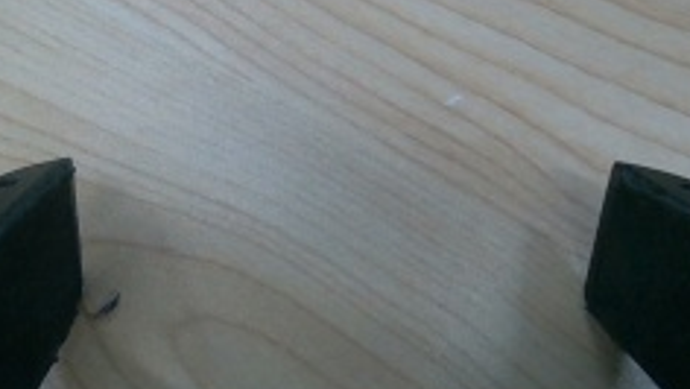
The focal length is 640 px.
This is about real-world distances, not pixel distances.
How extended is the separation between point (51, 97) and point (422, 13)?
0.245 ft

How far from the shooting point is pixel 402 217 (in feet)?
0.361

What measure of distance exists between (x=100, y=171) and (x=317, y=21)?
5.2cm

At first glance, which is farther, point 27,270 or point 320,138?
point 320,138

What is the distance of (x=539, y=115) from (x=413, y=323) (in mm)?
47

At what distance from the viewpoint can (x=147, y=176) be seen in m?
0.108

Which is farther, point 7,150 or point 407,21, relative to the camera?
point 407,21

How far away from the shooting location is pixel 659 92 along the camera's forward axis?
12.6 cm

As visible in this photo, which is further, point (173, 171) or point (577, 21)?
point (577, 21)

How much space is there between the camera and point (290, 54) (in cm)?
12.2

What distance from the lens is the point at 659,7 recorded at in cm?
13.6

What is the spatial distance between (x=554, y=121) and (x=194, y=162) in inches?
2.60

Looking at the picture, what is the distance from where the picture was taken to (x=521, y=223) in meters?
0.112

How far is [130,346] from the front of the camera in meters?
0.096

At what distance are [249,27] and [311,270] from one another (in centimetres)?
5.1

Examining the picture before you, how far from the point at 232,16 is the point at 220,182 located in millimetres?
37

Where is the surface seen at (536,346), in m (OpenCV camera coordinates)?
(0.029, 0.023, 0.103)

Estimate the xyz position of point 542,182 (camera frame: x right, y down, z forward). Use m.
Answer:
(0.034, -0.002, 0.115)

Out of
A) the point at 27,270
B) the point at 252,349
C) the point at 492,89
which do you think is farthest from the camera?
the point at 492,89

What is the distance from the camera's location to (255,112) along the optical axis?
116 millimetres

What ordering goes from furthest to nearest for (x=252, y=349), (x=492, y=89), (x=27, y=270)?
(x=492, y=89) → (x=252, y=349) → (x=27, y=270)

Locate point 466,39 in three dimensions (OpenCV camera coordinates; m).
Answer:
(0.024, -0.031, 0.128)

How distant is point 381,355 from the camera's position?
100mm
